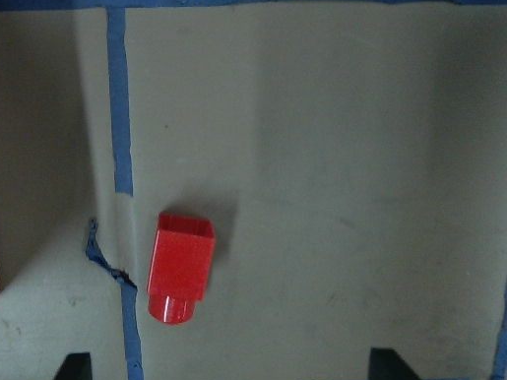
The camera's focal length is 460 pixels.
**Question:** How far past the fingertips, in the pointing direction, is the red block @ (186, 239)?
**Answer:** I'd say 8 cm.

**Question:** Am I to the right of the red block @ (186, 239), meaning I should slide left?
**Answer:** yes

